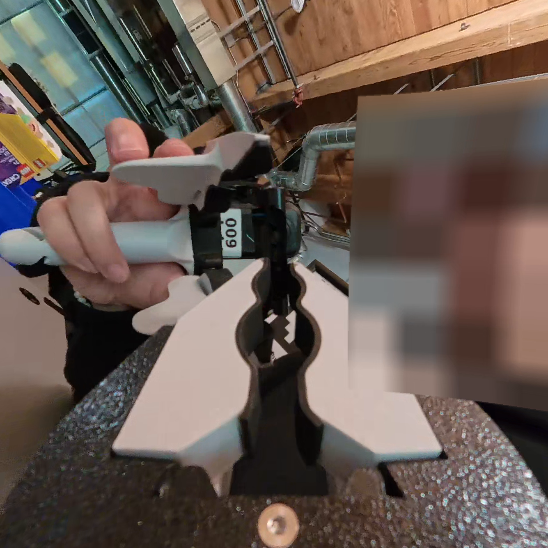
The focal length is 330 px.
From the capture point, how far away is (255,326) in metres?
0.101

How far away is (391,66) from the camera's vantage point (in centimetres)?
249.4

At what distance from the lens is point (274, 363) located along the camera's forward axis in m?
0.405

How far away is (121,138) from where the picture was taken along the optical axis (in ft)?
0.590

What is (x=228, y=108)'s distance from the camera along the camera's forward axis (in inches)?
147.60

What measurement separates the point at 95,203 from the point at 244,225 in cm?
11.5

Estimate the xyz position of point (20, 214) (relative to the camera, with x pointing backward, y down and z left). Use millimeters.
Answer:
(-615, -104, 455)

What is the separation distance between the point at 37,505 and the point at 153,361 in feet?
0.116

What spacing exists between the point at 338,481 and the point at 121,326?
10.04 inches

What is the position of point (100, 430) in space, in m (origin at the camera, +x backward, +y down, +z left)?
(-0.066, 0.032, 0.036)

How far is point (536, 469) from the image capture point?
0.768 ft

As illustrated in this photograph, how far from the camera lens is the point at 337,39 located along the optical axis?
3.140m

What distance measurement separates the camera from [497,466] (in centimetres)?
5.8

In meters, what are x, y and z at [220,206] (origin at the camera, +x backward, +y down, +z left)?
(-0.191, -0.037, 0.030)

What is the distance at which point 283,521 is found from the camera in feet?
0.161

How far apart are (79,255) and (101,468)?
151mm
